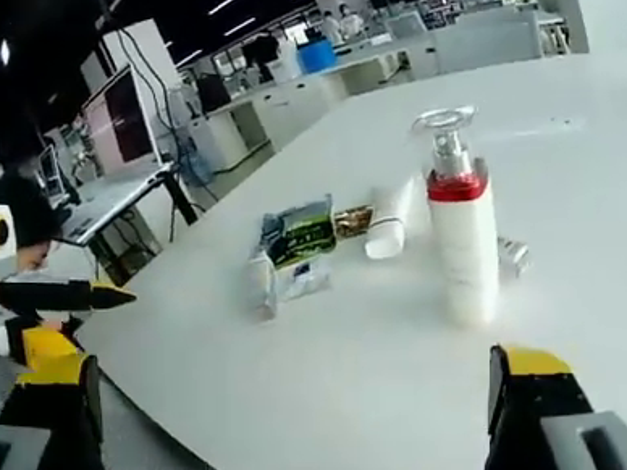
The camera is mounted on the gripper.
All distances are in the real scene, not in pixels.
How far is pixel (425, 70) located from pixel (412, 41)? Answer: 49cm
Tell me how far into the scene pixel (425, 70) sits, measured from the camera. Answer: 207cm
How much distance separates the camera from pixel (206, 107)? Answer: 344cm
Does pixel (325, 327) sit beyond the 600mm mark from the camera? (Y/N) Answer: N
